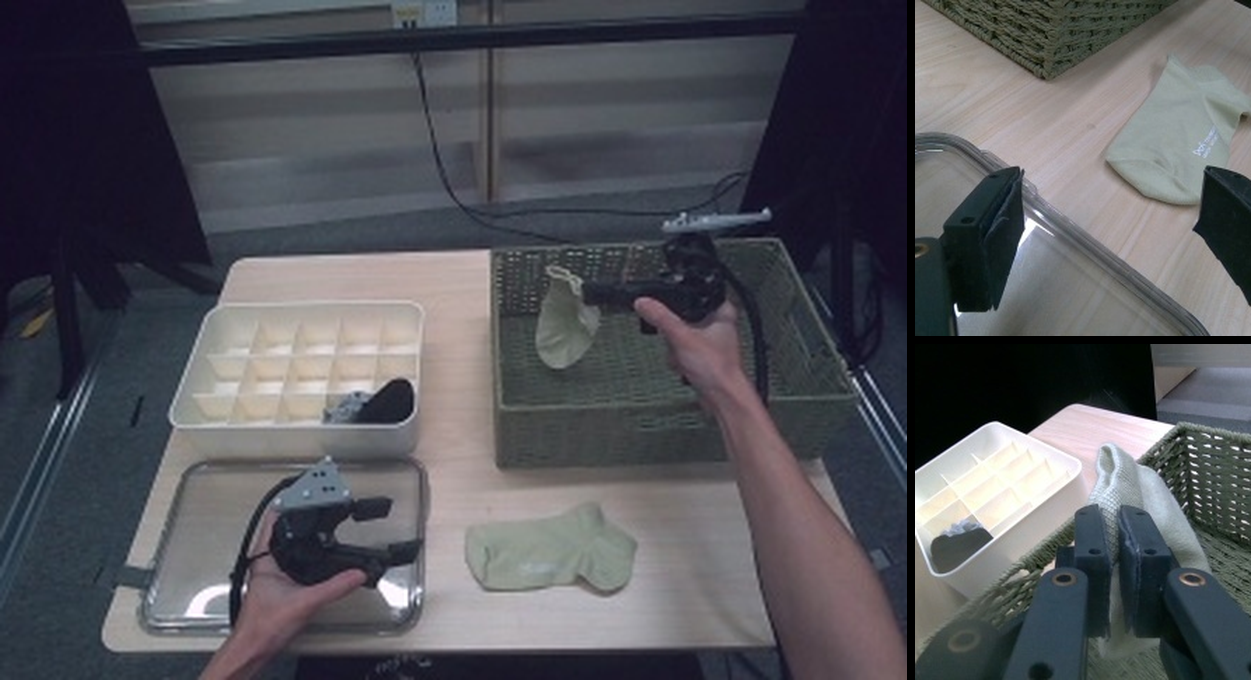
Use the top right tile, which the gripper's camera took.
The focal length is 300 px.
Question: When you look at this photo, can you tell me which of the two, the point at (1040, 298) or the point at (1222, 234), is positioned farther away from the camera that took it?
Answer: the point at (1040, 298)

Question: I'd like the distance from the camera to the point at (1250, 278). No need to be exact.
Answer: 0.08 m

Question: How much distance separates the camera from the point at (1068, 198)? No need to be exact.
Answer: 0.17 m

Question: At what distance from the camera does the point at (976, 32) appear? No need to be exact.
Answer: 0.24 m

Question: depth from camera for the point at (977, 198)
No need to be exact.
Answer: 0.08 m

